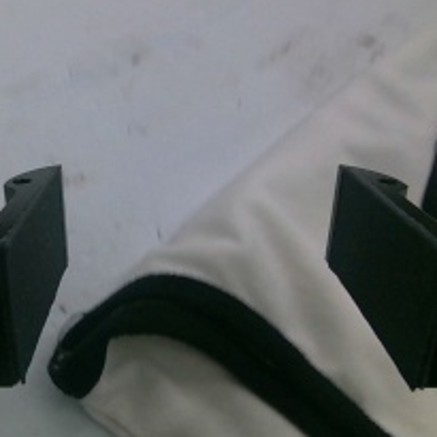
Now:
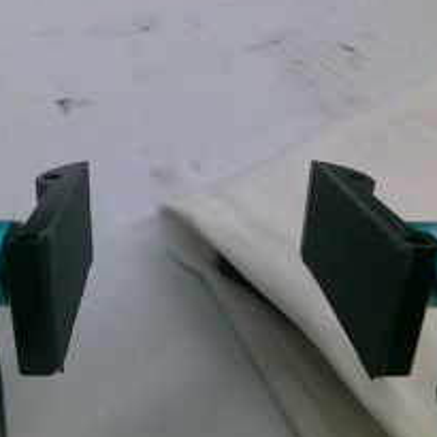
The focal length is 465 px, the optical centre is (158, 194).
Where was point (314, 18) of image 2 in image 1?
[324, 7]
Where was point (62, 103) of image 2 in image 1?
hidden
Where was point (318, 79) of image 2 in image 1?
[342, 91]
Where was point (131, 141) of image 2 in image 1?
[139, 223]
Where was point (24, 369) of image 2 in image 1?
on the gripper
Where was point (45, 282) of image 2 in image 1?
on the gripper
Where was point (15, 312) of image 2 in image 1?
on the gripper
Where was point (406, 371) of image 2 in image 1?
on the gripper
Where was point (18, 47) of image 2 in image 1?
out of view
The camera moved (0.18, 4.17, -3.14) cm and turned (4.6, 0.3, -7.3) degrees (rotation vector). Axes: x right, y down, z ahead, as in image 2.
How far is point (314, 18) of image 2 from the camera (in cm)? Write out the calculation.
Same point in image 1: (324, 7)
Lens distortion: small
Without the rotation = (324, 7) rotated by (-4.6, -0.3, 7.3) degrees = (336, 71)
Disparity in y = 71 - 18 = 53 px
Pixels from centre = 71 - 194 = -123 px
Depth = (focal length × move down - pixels from centre × move ahead) / disparity = (465 × 4.17 - (-123) × (-3.14)) / 53 = (1939.05 - 386.22) / 53 = 1552.83 / 53 = 29.3 cm
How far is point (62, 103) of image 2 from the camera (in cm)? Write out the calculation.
Same point in image 1: hidden, so can't triangulate
Depth by eye ≈ 18.8 cm
